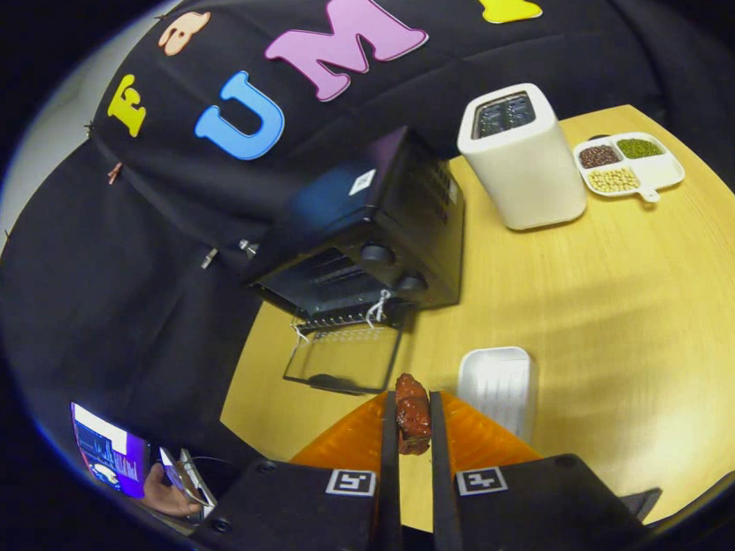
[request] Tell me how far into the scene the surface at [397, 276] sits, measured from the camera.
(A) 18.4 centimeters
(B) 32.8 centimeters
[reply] (B)
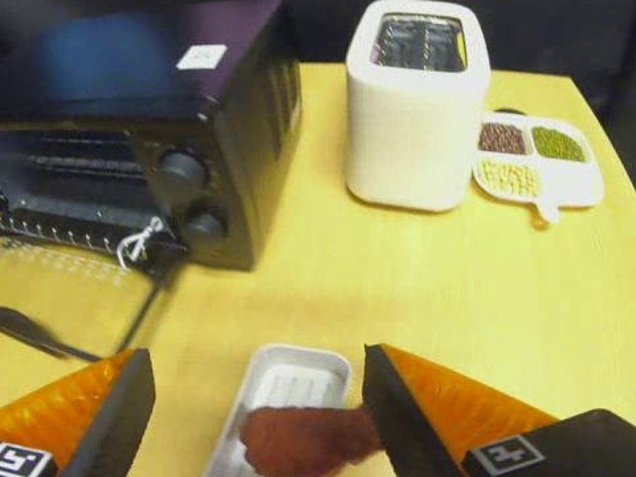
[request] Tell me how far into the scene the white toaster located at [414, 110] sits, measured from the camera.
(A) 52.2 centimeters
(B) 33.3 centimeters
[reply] (B)
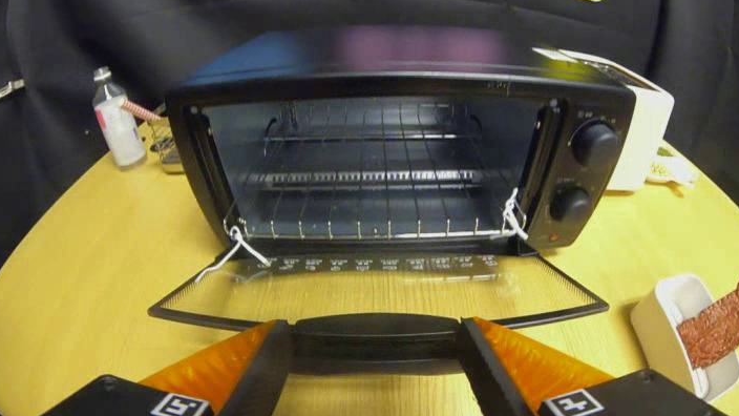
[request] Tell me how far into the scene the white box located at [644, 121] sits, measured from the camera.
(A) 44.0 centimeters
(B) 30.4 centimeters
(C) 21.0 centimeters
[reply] (B)
